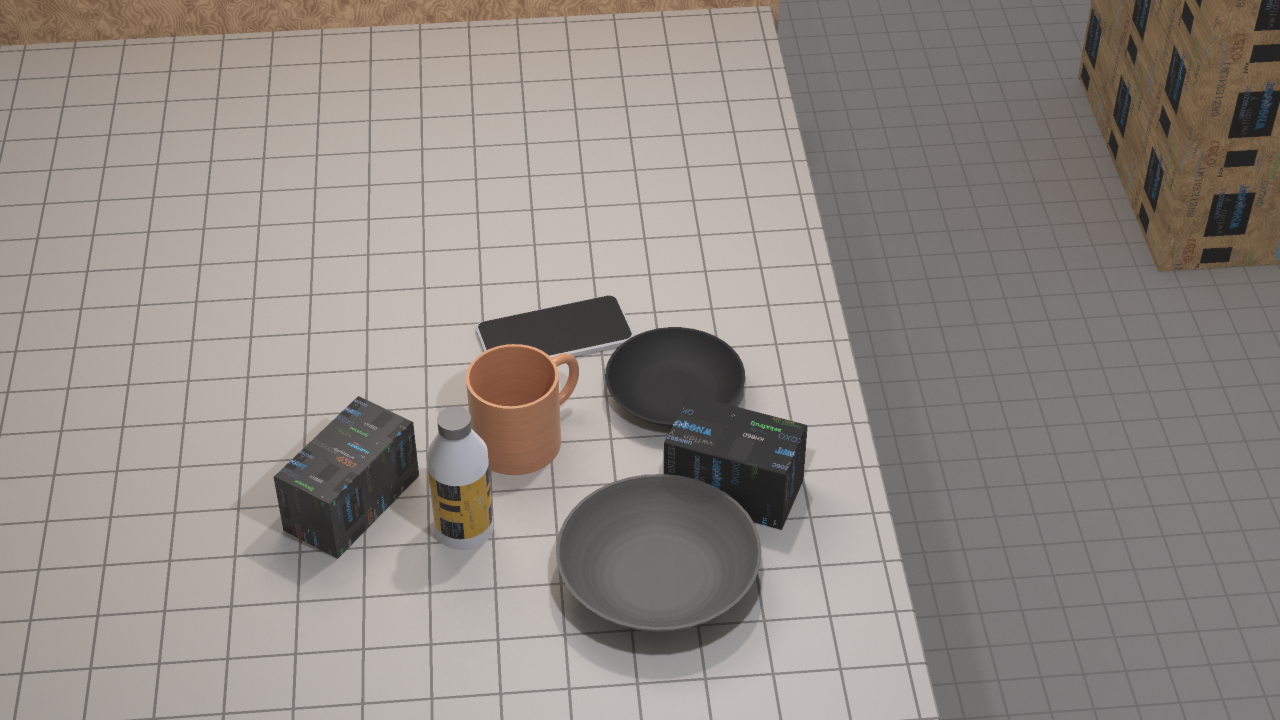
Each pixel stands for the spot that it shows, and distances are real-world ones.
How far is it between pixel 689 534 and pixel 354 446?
0.32 m

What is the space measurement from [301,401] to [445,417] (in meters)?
0.28

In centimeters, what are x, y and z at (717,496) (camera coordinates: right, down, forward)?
(7.2, 12.6, 189.4)

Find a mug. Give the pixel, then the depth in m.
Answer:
(523, 426), 1.921 m

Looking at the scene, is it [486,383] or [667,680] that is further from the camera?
[486,383]

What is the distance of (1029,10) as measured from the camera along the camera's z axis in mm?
3910

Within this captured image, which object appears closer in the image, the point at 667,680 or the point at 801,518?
the point at 667,680

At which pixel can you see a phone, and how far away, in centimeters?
(561, 328), 210.2 centimeters

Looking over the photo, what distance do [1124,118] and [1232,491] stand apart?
77.2 centimetres

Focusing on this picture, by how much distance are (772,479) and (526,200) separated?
21.52 inches

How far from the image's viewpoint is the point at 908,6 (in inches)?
154.38

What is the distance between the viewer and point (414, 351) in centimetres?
209.0

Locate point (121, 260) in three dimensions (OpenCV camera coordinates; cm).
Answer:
(-55.6, -10.7, 219.4)

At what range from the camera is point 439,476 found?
1.83m

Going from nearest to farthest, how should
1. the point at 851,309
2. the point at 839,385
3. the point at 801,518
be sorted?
the point at 801,518, the point at 839,385, the point at 851,309

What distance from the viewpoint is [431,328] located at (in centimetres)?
211.5

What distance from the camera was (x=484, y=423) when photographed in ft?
6.32

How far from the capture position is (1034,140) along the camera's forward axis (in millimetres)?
3618

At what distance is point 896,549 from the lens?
189.5 cm
